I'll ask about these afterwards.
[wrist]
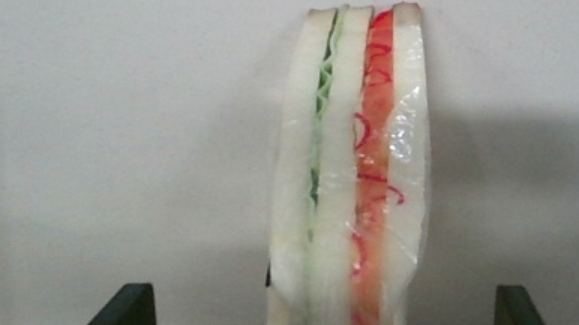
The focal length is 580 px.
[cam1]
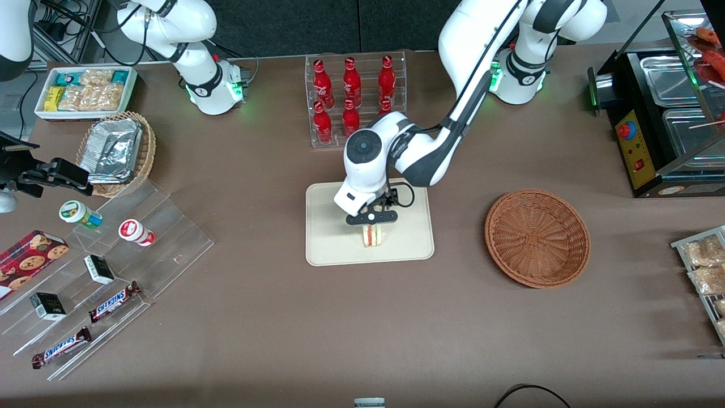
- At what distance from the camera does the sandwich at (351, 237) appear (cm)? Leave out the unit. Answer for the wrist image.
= 16.8
